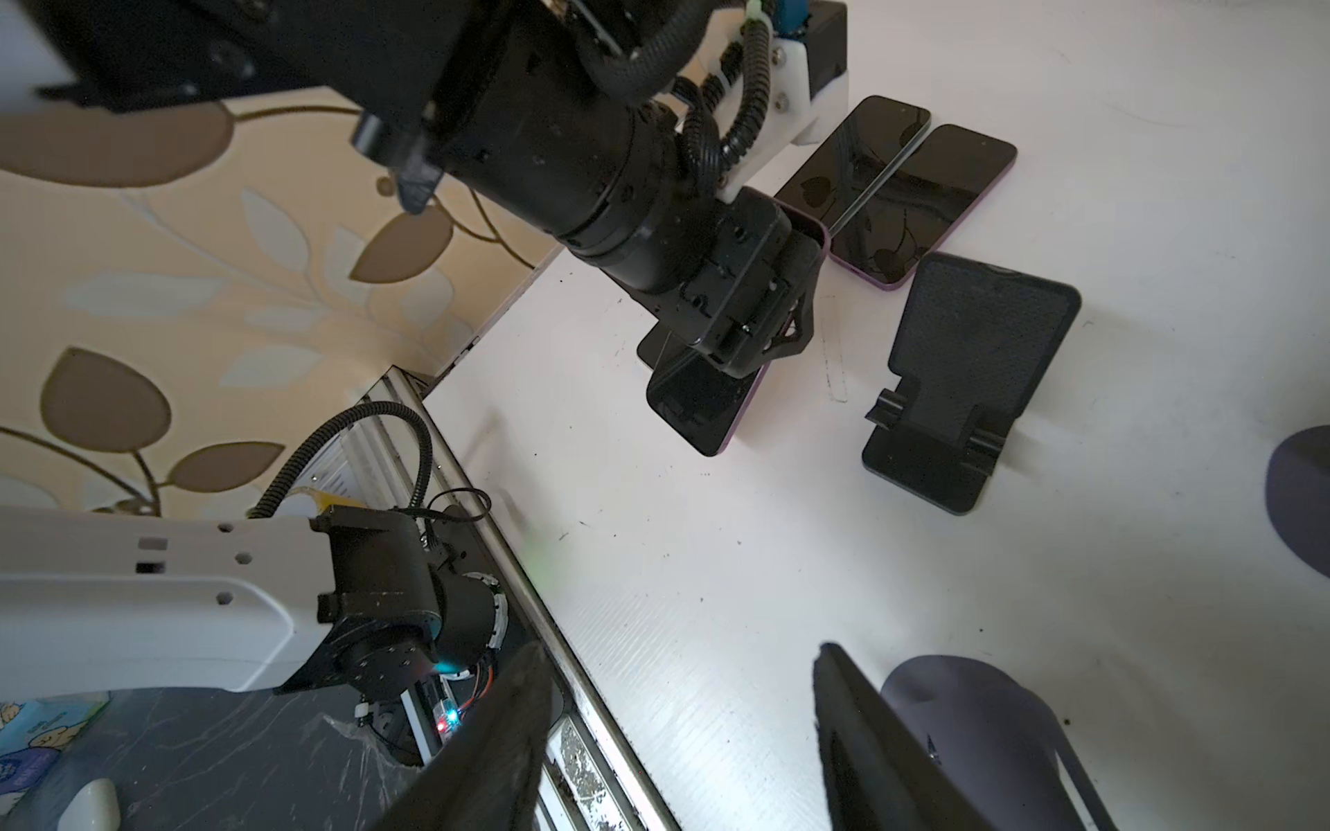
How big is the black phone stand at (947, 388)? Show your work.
Actual size ~ 13.6 cm
Endpoints: (899, 486), (1007, 271)
Size in the image = sqrt((1007 - 899)**2 + (486 - 271)**2) = 241 px
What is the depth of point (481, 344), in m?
0.51
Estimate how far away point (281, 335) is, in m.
0.46
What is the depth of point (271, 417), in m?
0.49
